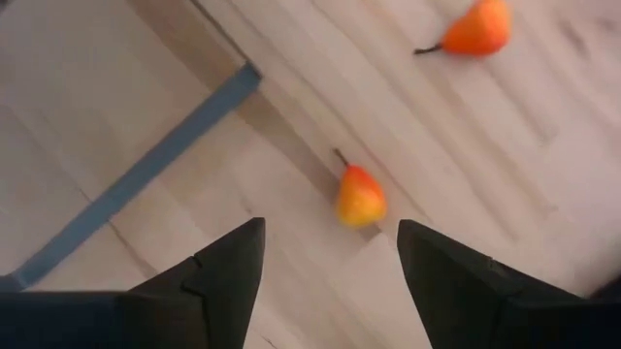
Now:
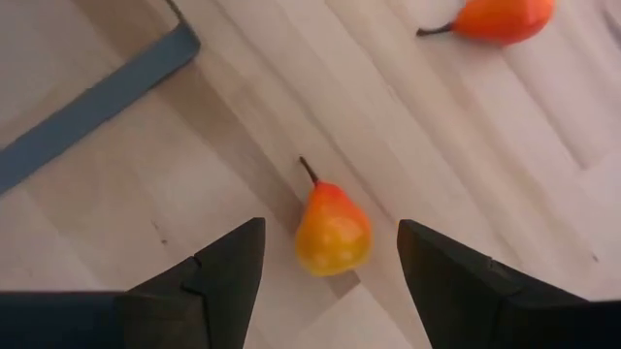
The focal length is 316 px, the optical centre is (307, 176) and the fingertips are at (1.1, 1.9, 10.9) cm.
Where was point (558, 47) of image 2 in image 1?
[526, 53]
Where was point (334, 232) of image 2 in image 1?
[360, 199]
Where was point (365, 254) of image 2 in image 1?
[383, 213]
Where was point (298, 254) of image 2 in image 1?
[337, 214]
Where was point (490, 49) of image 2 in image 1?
[470, 61]
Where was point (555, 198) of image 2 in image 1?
[523, 167]
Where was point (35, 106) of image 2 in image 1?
[157, 128]
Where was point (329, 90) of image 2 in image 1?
[352, 100]
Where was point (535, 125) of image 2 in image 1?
[507, 115]
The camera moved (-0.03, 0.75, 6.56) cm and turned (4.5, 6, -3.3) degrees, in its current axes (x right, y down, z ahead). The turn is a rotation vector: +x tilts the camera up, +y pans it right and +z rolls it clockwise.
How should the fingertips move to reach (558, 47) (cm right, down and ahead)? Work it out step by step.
Same point in image 1: (526, 53)
Lens distortion: small
Corrected for the turn = (526, 53) rotated by (-4.5, -6, 3.3) degrees = (481, 98)
Parallax in x = 481 - 558 = -77 px
Pixels from centre = 481 - 307 = 174 px
Depth = (focal length * move right - pixels from centre * move ahead) / parallax = (316 * (-0.03) - 174 * 6.56) / (-77) = (-9.48 - 1141.44) / (-77) = -1150.92 / (-77) = 14.9 cm
Right of the camera: about 12.0 cm
Down from the camera: about -6.2 cm
Offset = (right, down, depth) - fingertips = (12.0, -6.2, 14.9) - (1.1, 1.9, 10.9) = (10.9, -8.1, 4.0) cm
Would the fingertips close on that exact spot? no
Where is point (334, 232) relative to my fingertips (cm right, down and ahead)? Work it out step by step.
Same point in image 1: (360, 199)
Lens distortion: small
Corrected for the turn = (360, 199) rotated by (-4.5, -6, 3.3) degrees = (325, 226)
Parallax in x = 325 - 334 = -9 px, too small to triangulate
Depth: about 11.9 cm
Right of the camera = (x - centre x) * depth / focal length = (334 - 307) * 11.9 / 316 = 1.0 cm
Down from the camera = (y - centre y) * depth / focal length = (232 - 176) * 11.9 / 316 = 2.1 cm
Offset = (right, down, depth) - fingertips = (1.0, 2.1, 11.9) - (1.1, 1.9, 10.9) = (-0.1, 0.2, 1.0) cm
Would the fingertips close on that exact spot? maybe
